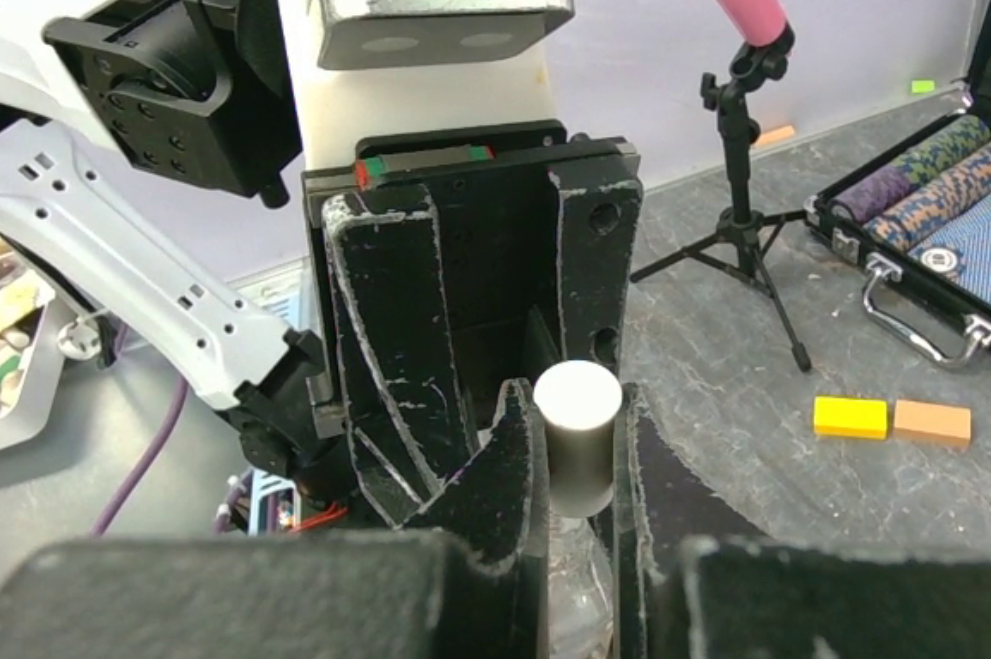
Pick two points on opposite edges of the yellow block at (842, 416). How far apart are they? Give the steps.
Real size ≈ 5.0 cm
Opposite edges: (815, 415), (887, 420)
Size in pixels = sqrt((887 - 815)^2 + (420 - 415)^2) = 72 px
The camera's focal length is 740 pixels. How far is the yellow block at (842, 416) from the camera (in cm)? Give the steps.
Distance from the camera = focal length * real size / size in pixels = 740 * 5.0 / 72 = 51.4 cm
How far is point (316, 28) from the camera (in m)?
0.135
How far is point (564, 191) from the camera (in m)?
0.162
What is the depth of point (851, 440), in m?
0.538
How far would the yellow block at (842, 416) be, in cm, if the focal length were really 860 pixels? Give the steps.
Distance from the camera = focal length * real size / size in pixels = 860 * 5.0 / 72 = 59.7 cm
